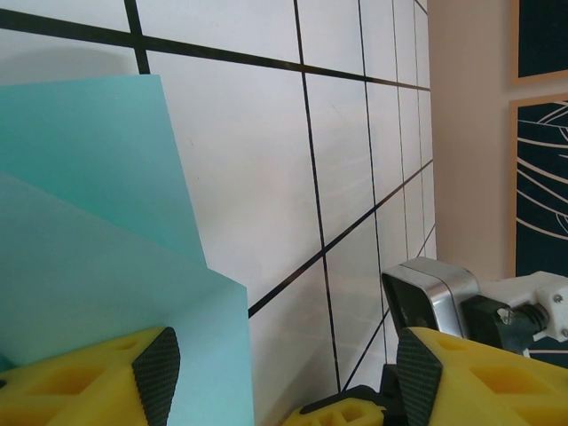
The left/right gap between the gripper fingers and the folded sheet at <90, 204> measures 48 mm left.
Measured in the wrist cam image, the folded sheet at <90, 204>'s vertical distance from the end effector's aim line is 37 mm up.
In the gripper's forward direction, the gap from the tips to the folded sheet at <90, 204> measures 7 mm.
